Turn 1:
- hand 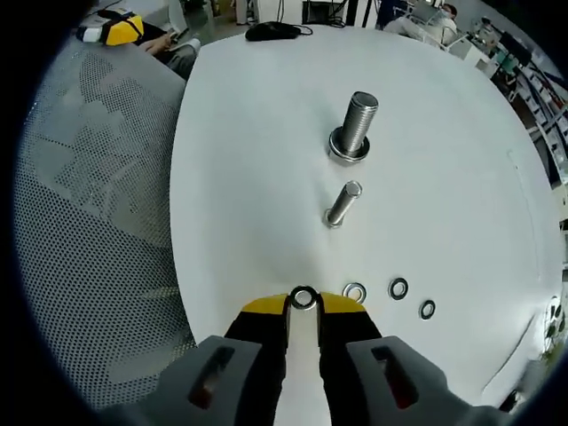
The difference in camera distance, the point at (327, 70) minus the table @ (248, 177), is 5 centimeters.
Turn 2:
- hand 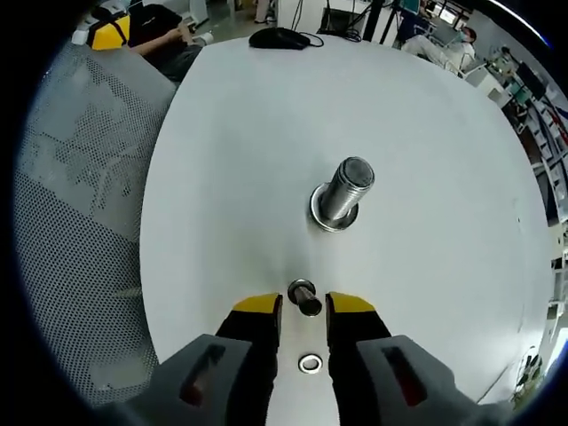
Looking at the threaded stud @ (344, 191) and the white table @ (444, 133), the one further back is the white table.
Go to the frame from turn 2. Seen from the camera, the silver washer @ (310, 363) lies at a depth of 11 centimeters.
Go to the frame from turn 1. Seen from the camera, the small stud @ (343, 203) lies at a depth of 11 centimeters.
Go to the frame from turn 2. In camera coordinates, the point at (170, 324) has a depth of 11 centimeters.
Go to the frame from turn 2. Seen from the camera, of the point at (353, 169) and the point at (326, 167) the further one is the point at (326, 167).
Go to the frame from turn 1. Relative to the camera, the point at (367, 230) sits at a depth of 15 centimeters.
